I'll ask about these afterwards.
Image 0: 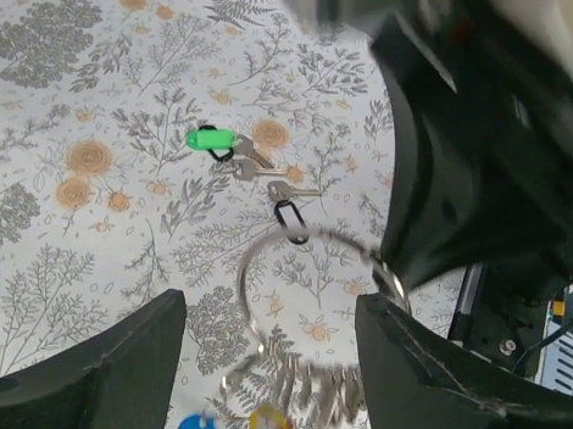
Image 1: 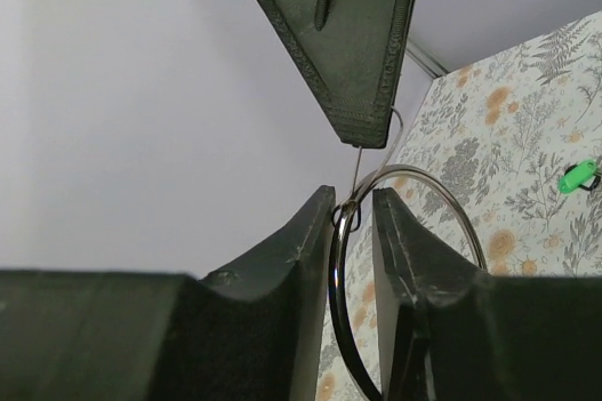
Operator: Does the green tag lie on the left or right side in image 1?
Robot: Right
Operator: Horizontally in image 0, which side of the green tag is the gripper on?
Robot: Right
